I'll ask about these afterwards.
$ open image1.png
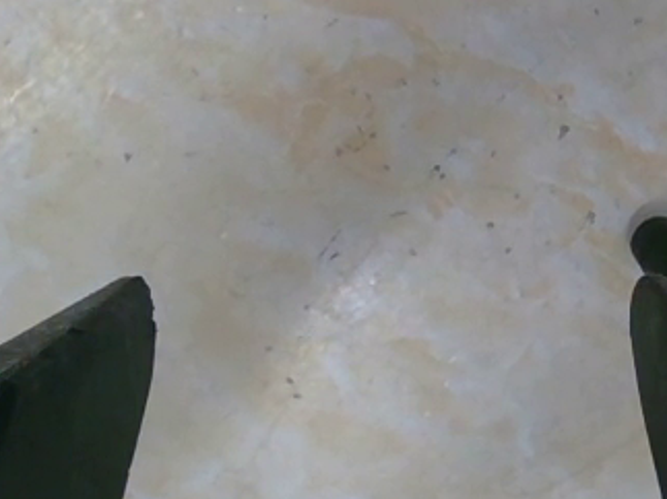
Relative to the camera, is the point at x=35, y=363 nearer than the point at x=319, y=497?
Yes.
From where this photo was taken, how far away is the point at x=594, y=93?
271 mm.
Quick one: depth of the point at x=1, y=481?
96 mm.
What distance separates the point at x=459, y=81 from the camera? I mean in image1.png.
269 mm.
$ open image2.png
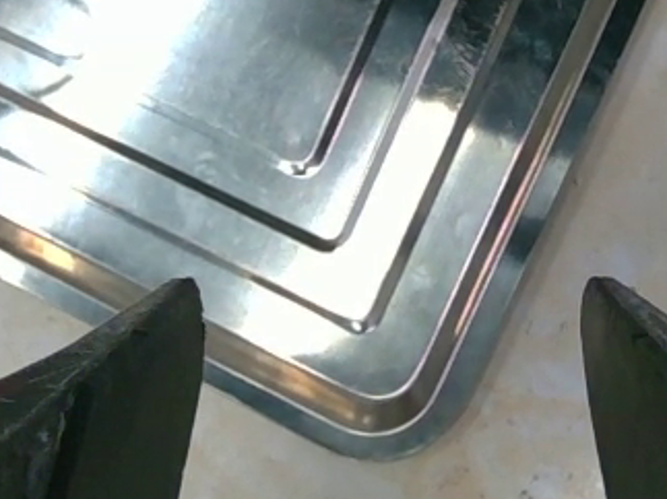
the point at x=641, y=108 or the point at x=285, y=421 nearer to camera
The point at x=641, y=108.
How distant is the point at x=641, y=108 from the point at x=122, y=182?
200 mm.
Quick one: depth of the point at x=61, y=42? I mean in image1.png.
265 mm.
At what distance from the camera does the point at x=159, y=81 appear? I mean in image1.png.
268 mm.
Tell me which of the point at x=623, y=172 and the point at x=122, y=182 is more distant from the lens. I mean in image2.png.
The point at x=122, y=182.
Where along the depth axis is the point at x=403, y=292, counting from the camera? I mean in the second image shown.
333 mm.
